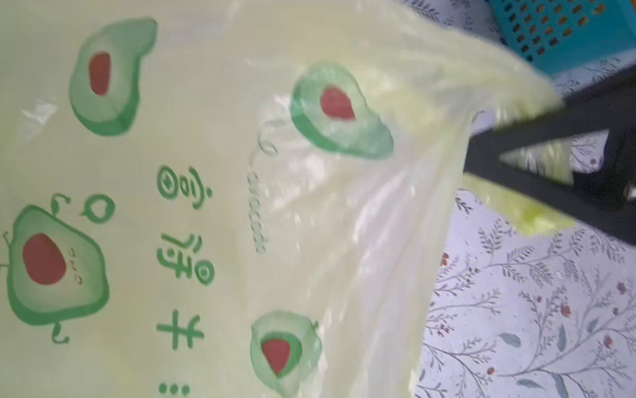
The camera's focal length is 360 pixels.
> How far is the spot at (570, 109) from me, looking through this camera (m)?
0.174
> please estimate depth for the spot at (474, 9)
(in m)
0.412
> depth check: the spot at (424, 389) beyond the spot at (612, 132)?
Yes
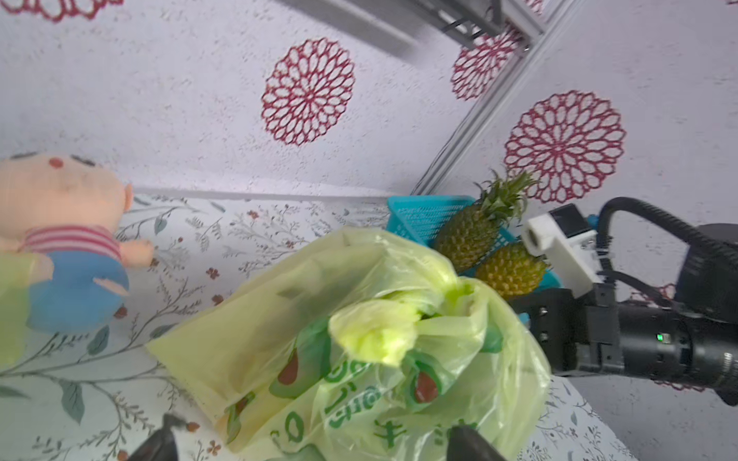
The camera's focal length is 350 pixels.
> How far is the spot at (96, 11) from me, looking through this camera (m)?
0.305
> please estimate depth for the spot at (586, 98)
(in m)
0.743
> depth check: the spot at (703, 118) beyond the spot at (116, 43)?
Yes
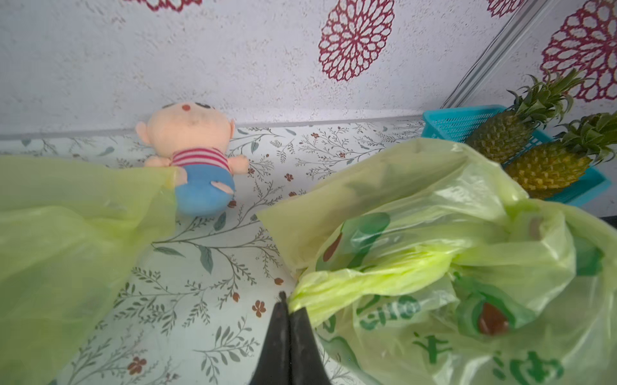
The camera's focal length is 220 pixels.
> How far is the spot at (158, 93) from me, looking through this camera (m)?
0.354
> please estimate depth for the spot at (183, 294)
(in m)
0.250
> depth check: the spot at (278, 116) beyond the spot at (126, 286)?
Yes
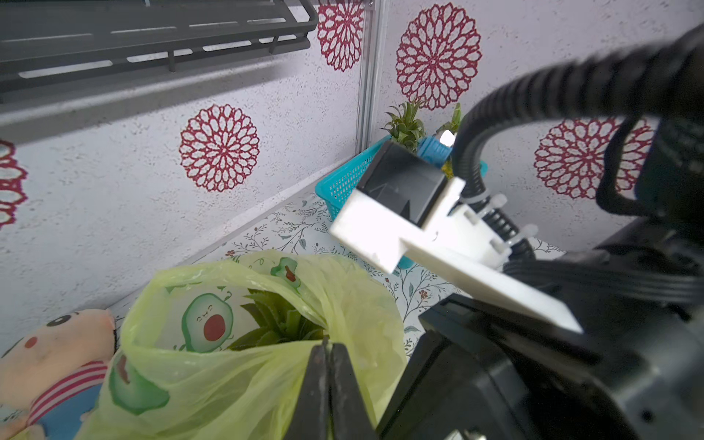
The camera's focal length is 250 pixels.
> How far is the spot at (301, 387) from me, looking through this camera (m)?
0.072
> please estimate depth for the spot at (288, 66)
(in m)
0.518
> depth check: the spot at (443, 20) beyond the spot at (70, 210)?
Yes
